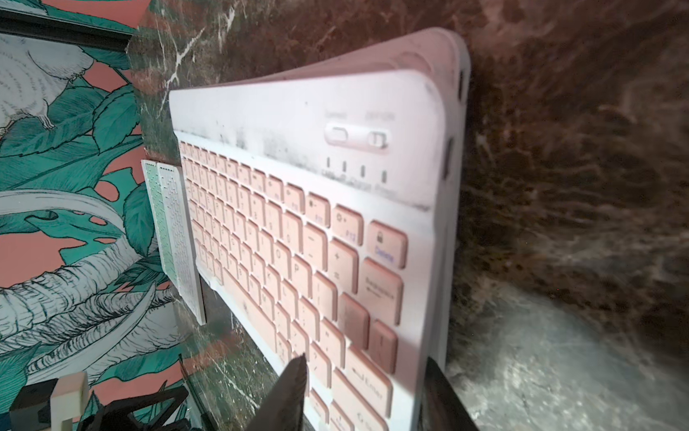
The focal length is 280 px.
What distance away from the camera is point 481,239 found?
0.351ft

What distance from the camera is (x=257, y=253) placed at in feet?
0.52

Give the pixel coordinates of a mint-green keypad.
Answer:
[157,212]

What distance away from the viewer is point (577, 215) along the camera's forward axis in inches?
3.28

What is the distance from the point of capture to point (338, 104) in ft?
0.29

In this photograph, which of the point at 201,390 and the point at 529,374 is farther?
the point at 201,390

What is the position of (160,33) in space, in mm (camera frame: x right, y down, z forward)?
(-244, -227, 379)

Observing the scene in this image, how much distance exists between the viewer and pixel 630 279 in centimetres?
7.7

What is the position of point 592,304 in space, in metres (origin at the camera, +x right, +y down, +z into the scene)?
(0.079, 0.026, 0.085)

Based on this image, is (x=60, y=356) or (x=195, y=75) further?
(x=60, y=356)

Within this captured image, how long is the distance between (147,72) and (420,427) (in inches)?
23.33

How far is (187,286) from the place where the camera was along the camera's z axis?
50.6 cm

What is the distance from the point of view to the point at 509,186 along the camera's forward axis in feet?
0.32

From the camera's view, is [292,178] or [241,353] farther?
[241,353]

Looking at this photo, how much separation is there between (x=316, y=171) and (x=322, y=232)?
0.069 feet

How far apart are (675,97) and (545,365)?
0.09 m

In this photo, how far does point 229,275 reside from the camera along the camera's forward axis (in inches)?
7.98
